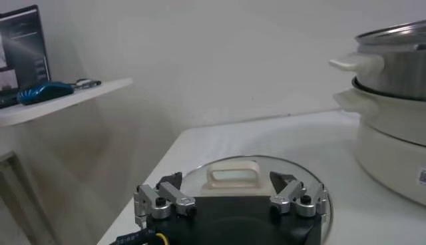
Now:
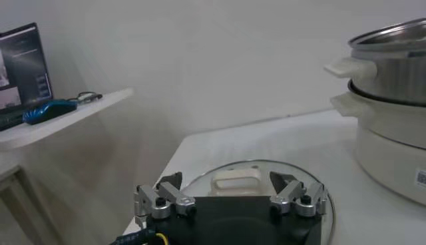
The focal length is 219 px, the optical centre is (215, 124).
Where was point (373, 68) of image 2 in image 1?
[380, 62]
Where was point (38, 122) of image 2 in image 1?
[32, 102]
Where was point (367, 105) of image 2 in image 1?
[371, 101]
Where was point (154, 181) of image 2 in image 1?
[149, 174]
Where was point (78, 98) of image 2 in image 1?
[77, 83]
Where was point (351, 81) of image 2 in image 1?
[355, 78]
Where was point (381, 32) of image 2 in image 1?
[389, 31]
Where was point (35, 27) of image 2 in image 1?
[36, 10]
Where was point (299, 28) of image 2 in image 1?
[304, 25]
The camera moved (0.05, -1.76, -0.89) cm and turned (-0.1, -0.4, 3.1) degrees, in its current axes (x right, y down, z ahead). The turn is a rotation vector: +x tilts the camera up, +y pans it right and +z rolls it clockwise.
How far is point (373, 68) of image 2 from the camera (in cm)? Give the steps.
Match in image 1: (380, 62)
Lens distortion: small
Corrected for the turn = (380, 62) rotated by (0.1, 0.4, -3.1) degrees = (379, 52)
Shift in y = 52 - 68 = -16 px
Pixels from centre = 52 - 124 = -72 px
Depth = (focal length · move down - pixels from centre · move ahead) / shift = (219 · (-1.76) - (-72) · (-0.89)) / (-16) = (-385.44 - 64.08) / (-16) = -449.52 / (-16) = 28.1 cm
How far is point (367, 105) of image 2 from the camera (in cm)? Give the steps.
Match in image 1: (371, 101)
Lens distortion: small
Corrected for the turn = (371, 101) rotated by (0.1, 0.4, -3.1) degrees = (372, 92)
Shift in y = 92 - 105 = -13 px
Pixels from centre = 92 - 124 = -32 px
Depth = (focal length · move down - pixels from centre · move ahead) / shift = (219 · (-1.76) - (-32) · (-0.89)) / (-13) = (-385.44 - 28.48) / (-13) = -413.92 / (-13) = 31.8 cm
